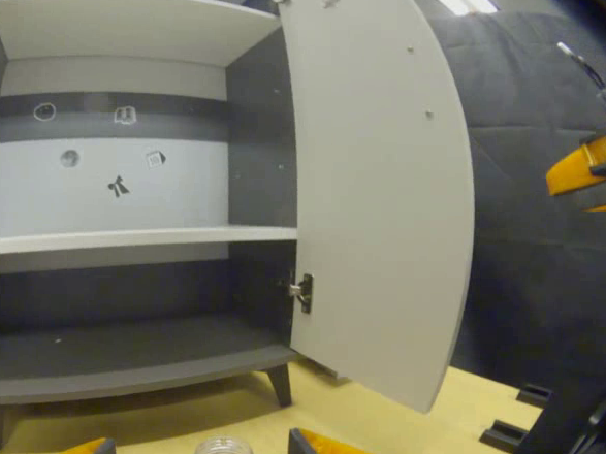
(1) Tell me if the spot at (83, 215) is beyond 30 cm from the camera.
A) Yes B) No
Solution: A) Yes
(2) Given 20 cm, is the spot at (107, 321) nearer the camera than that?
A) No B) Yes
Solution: A) No
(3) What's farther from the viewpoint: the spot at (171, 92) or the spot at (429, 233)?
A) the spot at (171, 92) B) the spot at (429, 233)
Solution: A) the spot at (171, 92)
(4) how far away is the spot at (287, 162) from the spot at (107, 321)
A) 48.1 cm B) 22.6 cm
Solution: A) 48.1 cm
